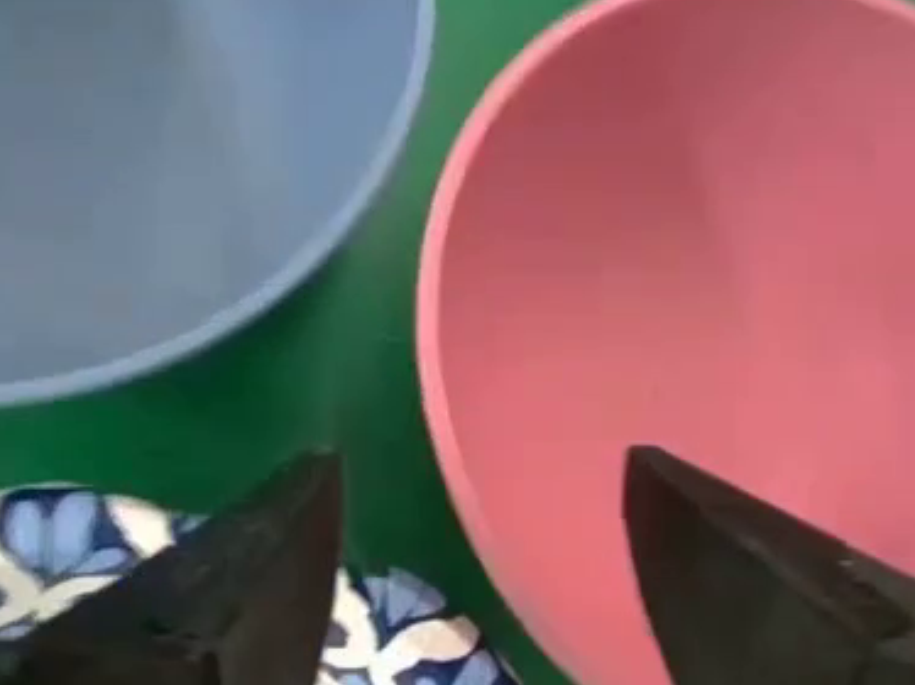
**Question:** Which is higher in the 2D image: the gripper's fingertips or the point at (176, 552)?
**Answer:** the gripper's fingertips

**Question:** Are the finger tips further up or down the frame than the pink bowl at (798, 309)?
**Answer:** down

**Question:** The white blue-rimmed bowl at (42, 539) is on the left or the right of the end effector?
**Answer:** left

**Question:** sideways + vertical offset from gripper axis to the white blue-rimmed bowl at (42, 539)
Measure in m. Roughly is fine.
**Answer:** left by 0.07, down by 0.02

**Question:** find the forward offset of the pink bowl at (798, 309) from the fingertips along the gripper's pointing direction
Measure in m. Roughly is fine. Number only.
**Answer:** 0.10

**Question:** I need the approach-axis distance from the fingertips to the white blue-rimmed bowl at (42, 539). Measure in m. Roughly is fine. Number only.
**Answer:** 0.02

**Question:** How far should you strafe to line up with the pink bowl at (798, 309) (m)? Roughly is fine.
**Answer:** right by 0.09

